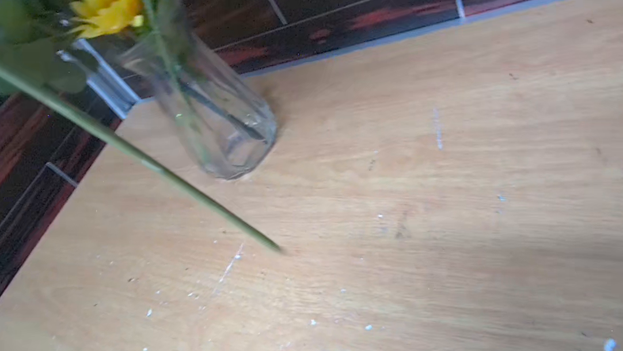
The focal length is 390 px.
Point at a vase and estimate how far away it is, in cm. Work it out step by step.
Position in the image: (224, 121)
Endpoints: (149, 33), (258, 164)
Size in the image = √((258 − 149)² + (164 − 33)²) = 170 px
True size ≈ 17.5 cm
Distance from the camera = focal length × true size / size in the image = 390 × 17.5 / 170 = 40.1 cm
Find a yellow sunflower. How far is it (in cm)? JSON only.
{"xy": [109, 6], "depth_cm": 34.3}
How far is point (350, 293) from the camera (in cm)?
30.7
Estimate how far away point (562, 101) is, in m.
0.312
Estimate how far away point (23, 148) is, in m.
0.692
